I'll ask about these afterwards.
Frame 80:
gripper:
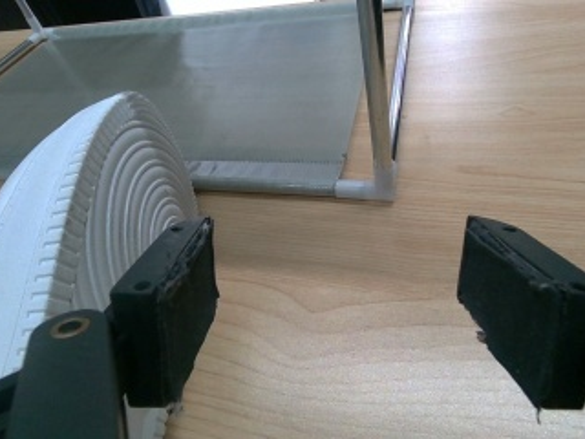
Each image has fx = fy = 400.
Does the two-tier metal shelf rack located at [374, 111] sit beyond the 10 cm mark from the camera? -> Yes.
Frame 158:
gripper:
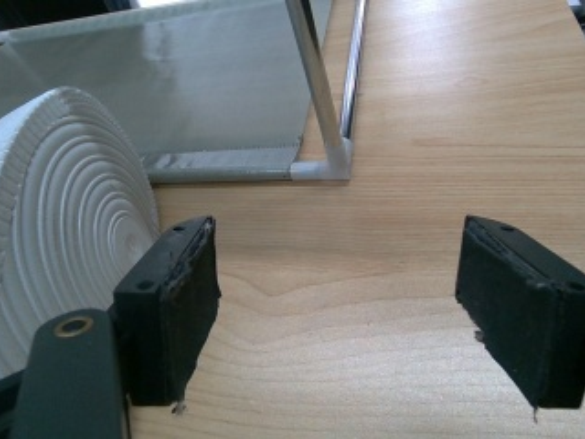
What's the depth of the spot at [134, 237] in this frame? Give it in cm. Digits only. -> 20.5
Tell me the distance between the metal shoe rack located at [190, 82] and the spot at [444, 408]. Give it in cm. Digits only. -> 30.7
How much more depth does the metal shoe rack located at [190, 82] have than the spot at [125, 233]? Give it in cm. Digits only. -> 14.5
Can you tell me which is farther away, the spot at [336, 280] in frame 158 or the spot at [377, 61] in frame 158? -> spot at [377, 61] in frame 158
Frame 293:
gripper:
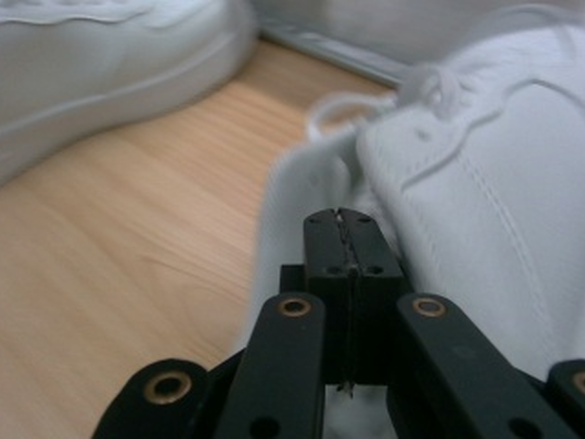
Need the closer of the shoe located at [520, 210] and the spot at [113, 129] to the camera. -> shoe located at [520, 210]
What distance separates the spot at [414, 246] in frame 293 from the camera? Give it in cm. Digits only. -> 9.7
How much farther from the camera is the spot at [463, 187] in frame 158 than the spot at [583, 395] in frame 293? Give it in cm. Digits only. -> 16.5
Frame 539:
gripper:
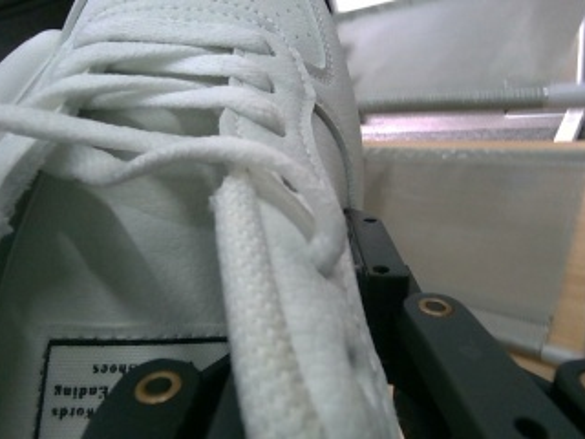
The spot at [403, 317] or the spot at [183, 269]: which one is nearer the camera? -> spot at [403, 317]
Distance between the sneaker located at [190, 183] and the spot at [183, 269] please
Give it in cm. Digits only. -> 2.1
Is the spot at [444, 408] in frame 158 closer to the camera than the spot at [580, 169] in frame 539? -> Yes.
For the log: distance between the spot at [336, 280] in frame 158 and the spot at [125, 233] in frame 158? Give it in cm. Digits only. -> 10.8
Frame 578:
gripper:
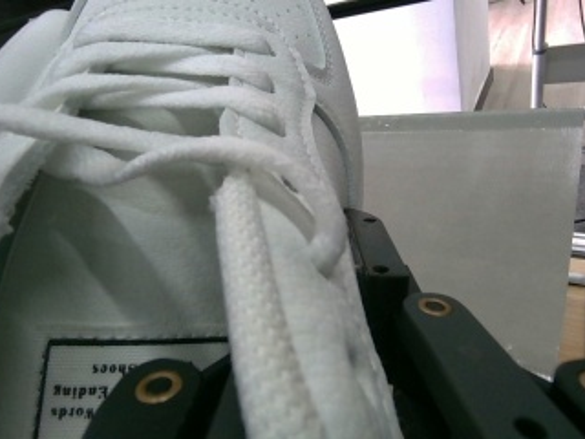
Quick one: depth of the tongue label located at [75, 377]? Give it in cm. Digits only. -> 9.3
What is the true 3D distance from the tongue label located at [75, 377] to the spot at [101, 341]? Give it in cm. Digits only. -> 0.9
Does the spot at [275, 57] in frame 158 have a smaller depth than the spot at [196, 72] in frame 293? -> No.
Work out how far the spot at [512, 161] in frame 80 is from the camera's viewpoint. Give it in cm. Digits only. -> 24.1
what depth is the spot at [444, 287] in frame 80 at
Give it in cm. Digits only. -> 19.8
